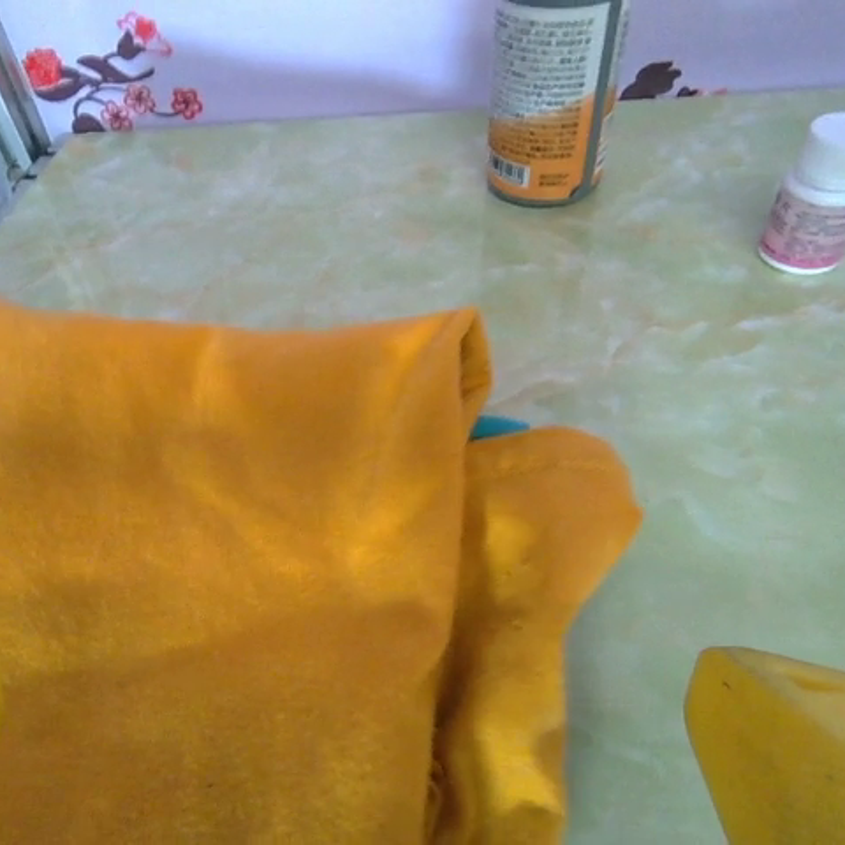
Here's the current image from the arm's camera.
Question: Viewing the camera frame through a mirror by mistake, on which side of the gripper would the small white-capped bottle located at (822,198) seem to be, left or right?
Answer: left

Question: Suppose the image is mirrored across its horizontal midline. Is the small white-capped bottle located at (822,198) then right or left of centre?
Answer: right

